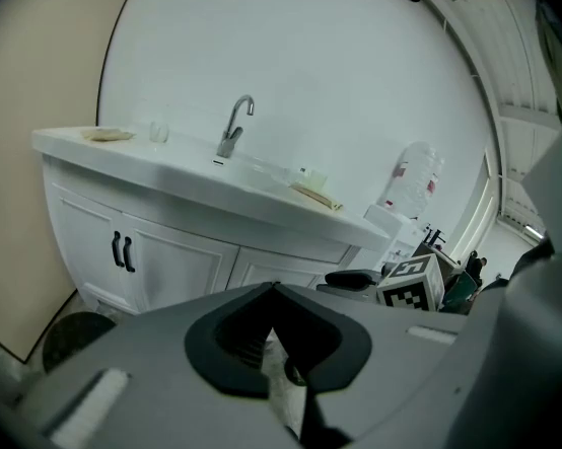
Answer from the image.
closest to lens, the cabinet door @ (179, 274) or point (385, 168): the cabinet door @ (179, 274)
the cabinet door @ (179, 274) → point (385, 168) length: 114.1 cm
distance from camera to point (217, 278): 37.3 cm
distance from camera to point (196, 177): 21.3 cm
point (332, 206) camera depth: 52.1 cm
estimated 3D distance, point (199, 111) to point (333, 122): 63.5 cm
